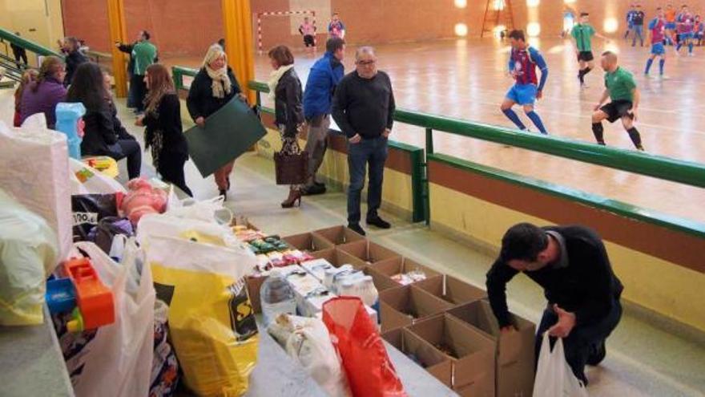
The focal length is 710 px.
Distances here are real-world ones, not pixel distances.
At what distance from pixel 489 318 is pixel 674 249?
3.80ft

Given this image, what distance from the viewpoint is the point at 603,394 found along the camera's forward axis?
135 inches

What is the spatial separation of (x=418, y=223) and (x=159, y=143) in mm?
2403

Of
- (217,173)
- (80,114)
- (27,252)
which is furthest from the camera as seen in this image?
(217,173)

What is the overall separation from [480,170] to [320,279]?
87.0 inches

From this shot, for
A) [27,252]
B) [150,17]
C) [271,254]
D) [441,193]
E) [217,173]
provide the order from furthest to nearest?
[150,17] > [217,173] > [441,193] > [271,254] > [27,252]

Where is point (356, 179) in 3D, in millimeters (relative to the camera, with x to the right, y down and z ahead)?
(31, -164, 6016)

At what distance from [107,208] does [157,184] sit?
563mm

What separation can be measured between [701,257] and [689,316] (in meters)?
0.34

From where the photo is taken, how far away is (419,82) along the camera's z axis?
16656mm

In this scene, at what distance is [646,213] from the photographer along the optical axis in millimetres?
4059

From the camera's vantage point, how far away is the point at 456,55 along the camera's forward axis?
953 inches

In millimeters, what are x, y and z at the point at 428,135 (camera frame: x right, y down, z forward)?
(648, -541, 6035)

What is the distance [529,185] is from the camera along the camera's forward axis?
4848 mm

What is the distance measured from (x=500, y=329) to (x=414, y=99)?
10.8m

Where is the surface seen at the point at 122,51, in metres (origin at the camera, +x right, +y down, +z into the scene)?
(-4.76, -3.04, 14.62)

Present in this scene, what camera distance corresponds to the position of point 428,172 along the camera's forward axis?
5.98 meters

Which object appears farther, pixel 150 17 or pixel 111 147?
pixel 150 17

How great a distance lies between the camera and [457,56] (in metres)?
23.9

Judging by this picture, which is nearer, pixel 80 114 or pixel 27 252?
pixel 27 252

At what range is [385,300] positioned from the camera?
12.5 ft

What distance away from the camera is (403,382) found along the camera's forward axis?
2842 mm
